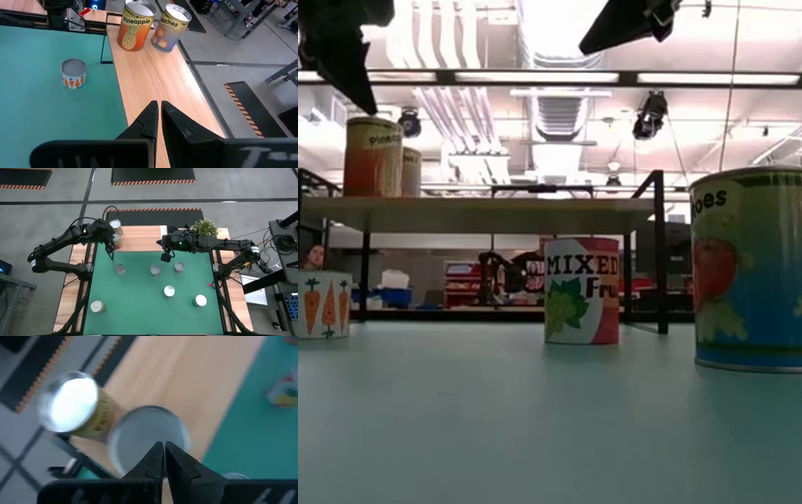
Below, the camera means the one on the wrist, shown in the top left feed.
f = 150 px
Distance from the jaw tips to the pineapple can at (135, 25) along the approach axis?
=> 23.8 cm
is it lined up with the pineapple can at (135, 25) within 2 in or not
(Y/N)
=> N
